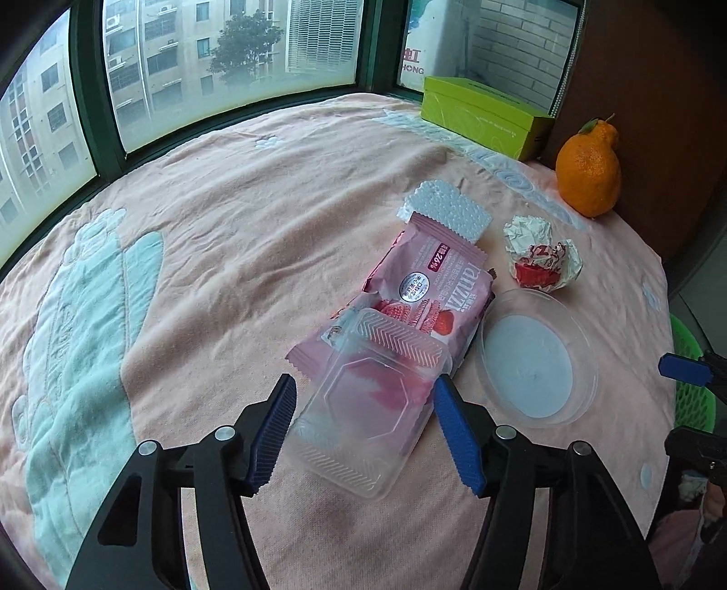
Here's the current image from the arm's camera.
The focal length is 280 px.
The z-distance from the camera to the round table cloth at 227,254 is 18.8 cm.
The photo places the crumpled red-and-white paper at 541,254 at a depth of 15.9 cm.
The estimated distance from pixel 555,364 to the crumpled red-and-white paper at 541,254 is 7.5 cm.
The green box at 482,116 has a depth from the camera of 33.4 cm.
